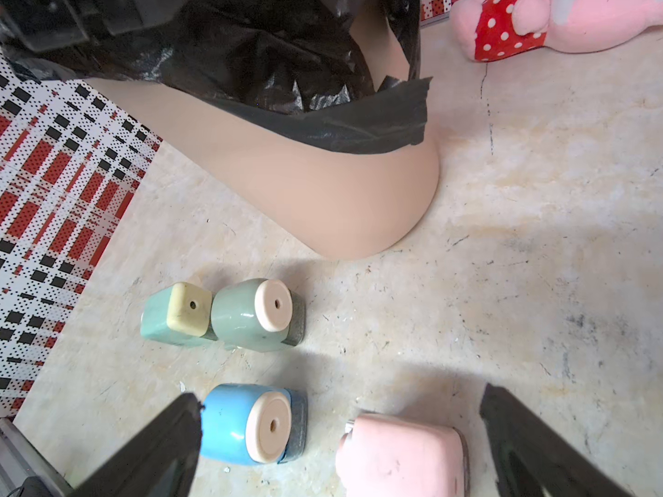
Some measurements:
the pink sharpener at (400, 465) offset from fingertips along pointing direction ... 0.051 m
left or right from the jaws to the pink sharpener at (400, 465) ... right
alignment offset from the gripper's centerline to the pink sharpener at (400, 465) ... right: 0.037 m; down: 0.113 m
